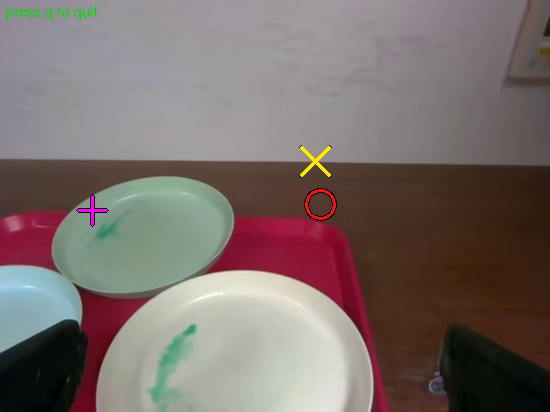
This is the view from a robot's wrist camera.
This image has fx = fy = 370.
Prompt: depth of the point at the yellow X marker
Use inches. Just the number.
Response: 24.4

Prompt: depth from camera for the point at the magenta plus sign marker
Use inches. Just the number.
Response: 17.0

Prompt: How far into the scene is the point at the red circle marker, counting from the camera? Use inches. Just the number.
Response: 19.8

